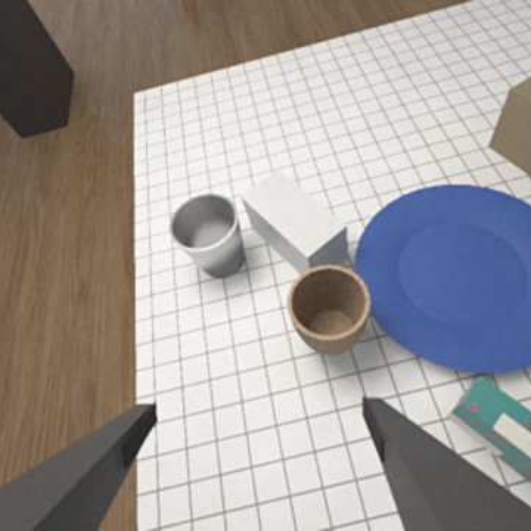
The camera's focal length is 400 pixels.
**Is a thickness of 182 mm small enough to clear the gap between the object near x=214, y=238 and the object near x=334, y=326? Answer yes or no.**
no

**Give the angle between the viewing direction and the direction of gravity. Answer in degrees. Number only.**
33

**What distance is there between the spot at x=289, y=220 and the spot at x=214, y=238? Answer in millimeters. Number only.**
108

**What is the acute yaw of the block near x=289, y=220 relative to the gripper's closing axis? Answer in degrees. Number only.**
51

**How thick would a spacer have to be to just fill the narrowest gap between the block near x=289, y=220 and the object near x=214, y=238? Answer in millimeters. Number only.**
17

